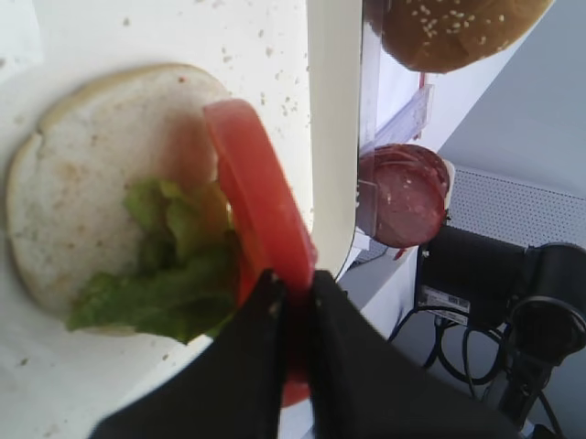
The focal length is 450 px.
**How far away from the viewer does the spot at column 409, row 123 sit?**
Around 37.8 centimeters.

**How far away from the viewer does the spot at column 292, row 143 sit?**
Around 22.6 centimeters.

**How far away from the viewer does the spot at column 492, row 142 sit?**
Around 163.5 centimeters.

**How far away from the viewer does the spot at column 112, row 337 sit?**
Around 15.6 centimeters.

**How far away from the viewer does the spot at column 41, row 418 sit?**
Around 14.1 centimeters.

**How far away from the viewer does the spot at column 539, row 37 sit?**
Around 142.7 centimeters.

